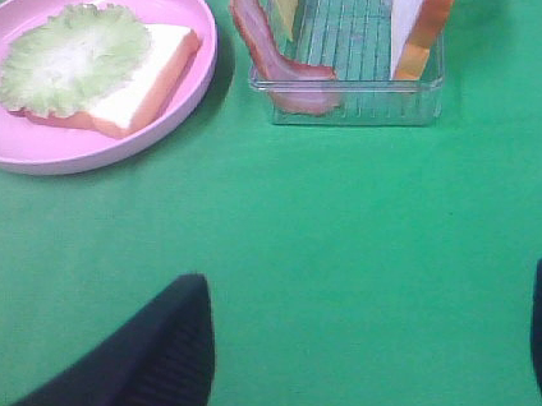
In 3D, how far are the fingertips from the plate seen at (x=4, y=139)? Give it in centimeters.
43.5 cm
